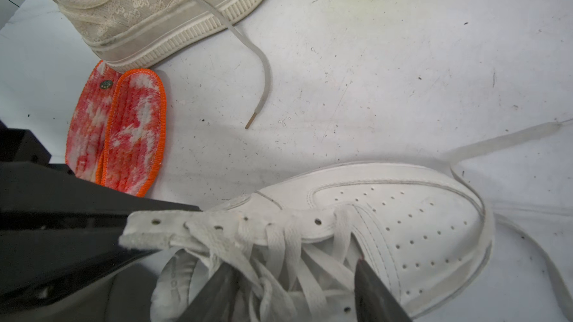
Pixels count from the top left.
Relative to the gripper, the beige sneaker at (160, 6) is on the left.
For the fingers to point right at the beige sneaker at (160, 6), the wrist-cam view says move up.
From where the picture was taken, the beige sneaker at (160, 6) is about 0.23 m away.
